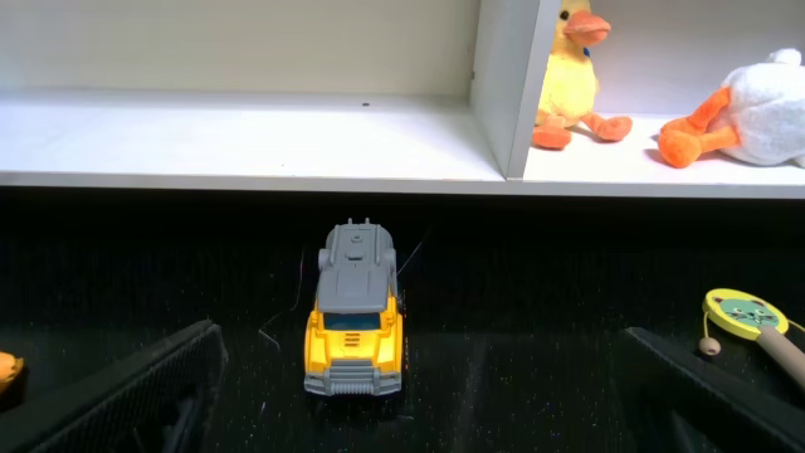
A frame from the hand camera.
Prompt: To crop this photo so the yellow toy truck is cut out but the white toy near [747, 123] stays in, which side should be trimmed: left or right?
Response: left

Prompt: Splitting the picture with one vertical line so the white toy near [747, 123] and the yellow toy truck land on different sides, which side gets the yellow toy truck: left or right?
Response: left

